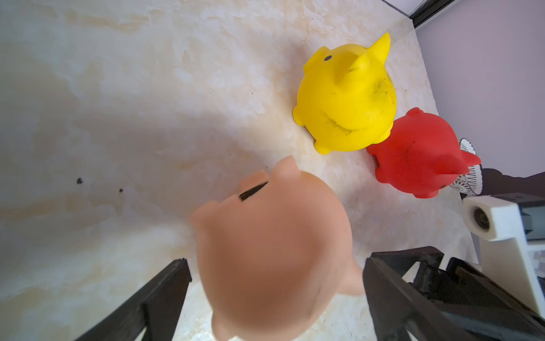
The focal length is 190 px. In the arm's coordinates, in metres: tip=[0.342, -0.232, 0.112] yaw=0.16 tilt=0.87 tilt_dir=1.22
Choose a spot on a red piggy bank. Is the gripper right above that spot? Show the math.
Red piggy bank: at (421, 159)
Where the gripper would land: (220, 246)
Error right in the image ≈ 0.239 m
Error up in the image ≈ 0.094 m
Image right, in the arm's axes = (cos(yaw), sin(yaw)) = (cos(0.16), sin(0.16)) = (0.987, 0.159)
Image up, in the arm's axes = (-sin(yaw), cos(yaw)) = (-0.159, 0.987)
Move = error right × image right + error up × image up = 0.239 × (0.987, 0.159) + 0.094 × (-0.159, 0.987) = (0.221, 0.131) m
Target = tip + move = (0.342, -0.232) + (0.221, 0.131) = (0.563, -0.101) m
Length of the move = √(0.221² + 0.131²) = 0.257 m
Lined up (within 0.02 m)? 0.257 ≥ 0.02, so no
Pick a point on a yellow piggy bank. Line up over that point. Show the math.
Yellow piggy bank: at (347, 103)
Where the gripper would land: (220, 246)
Error right in the image ≈ 0.091 m
Error up in the image ≈ 0.124 m
Image right, in the arm's axes = (cos(yaw), sin(yaw)) = (cos(0.16), sin(0.16)) = (0.987, 0.159)
Image up, in the arm's axes = (-sin(yaw), cos(yaw)) = (-0.159, 0.987)
Move = error right × image right + error up × image up = 0.091 × (0.987, 0.159) + 0.124 × (-0.159, 0.987) = (0.070, 0.137) m
Target = tip + move = (0.342, -0.232) + (0.070, 0.137) = (0.412, -0.095) m
Length of the move = √(0.070² + 0.137²) = 0.154 m
Lined up to begin with (within 0.02 m)? 0.154 ≥ 0.02, so no
